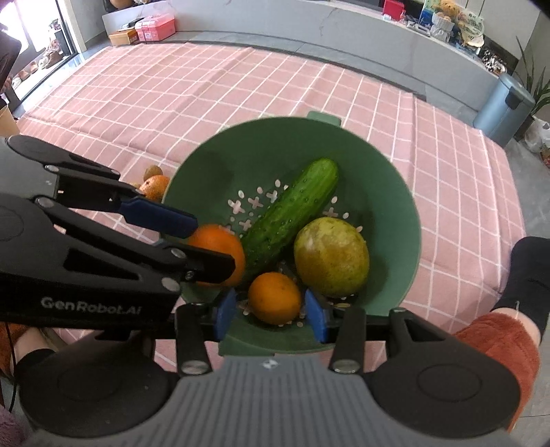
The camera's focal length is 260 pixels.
Relative to the camera, the cucumber seen at 292,214 sits at a depth of 216 millimeters.
Seen from the camera, the yellow-green fruit seen at 331,256 lies at a depth of 185 millimeters.
The range from the camera to the point at 94,77 is 443 millimeters.
The camera's distance to the point at 342,168 is greater than its distance to the point at 418,230 by 68 millimeters.
From the lens, the point at 128,77 is about 421 millimeters away.
Seen from the camera, the point at 425,254 lies at a depth of 250 millimeters.
Of the point at 129,119 and the point at 297,174, the one in front from the camera's view is the point at 297,174.
